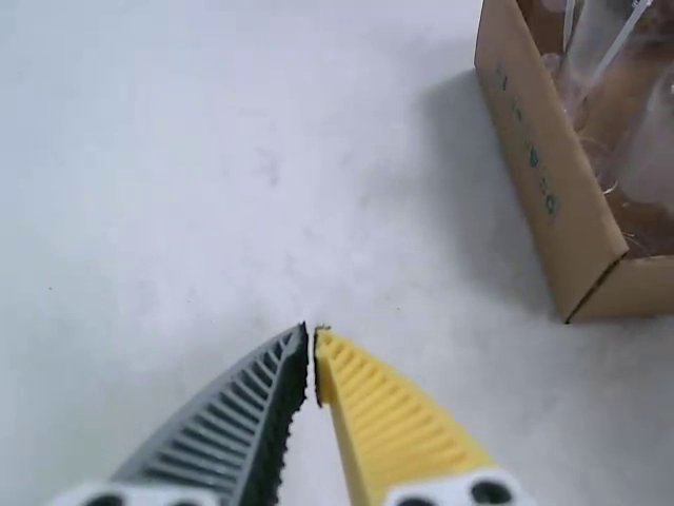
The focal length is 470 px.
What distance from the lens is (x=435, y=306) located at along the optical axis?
19.0cm

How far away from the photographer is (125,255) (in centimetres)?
22.1

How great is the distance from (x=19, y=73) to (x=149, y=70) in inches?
3.54

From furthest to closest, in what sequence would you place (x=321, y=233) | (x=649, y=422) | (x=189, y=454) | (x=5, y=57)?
(x=5, y=57) → (x=321, y=233) → (x=649, y=422) → (x=189, y=454)

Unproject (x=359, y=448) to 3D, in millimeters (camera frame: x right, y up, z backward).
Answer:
(4, -37, -92)

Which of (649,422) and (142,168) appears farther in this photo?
(142,168)

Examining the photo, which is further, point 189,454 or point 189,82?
point 189,82

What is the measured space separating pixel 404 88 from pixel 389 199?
2.90 inches

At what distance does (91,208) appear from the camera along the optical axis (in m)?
0.238

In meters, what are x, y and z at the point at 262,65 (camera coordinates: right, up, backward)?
(-0.044, 0.109, -0.276)

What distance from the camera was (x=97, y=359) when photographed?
0.644ft

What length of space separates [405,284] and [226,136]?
127mm

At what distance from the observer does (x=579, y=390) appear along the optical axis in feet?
0.546

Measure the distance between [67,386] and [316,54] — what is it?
0.695 feet

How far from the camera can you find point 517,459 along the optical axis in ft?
0.525

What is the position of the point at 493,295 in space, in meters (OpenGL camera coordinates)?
(0.061, -0.016, -0.188)

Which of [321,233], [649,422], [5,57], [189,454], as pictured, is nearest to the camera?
[189,454]

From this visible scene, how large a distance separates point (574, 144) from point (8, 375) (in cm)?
23.7

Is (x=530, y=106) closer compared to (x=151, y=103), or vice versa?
(x=530, y=106)

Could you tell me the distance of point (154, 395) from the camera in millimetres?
186

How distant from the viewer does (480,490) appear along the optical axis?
79mm

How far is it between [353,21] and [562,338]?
217mm

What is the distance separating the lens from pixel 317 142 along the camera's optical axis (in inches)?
9.50
